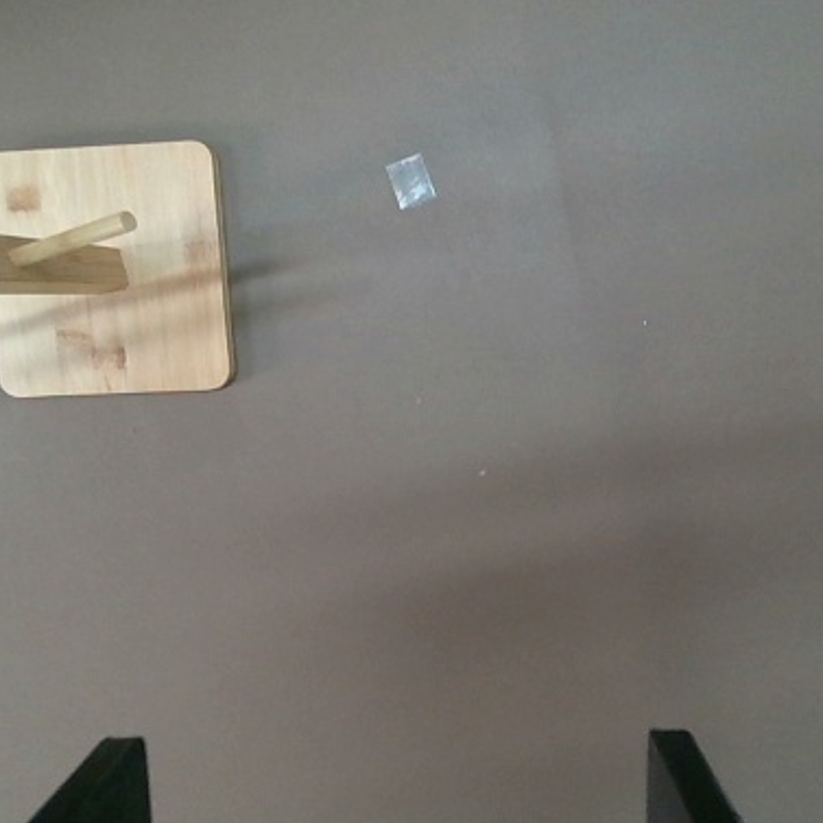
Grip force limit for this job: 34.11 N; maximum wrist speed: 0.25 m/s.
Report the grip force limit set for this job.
34.11 N

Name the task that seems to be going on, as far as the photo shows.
Possibly approaching a wooden peg stand

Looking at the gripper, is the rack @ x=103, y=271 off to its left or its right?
left

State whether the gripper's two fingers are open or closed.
The gripper's fingers are wide open.

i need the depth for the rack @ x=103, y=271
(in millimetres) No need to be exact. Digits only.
526

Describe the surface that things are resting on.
Things are resting on a plain, flat grey surface.

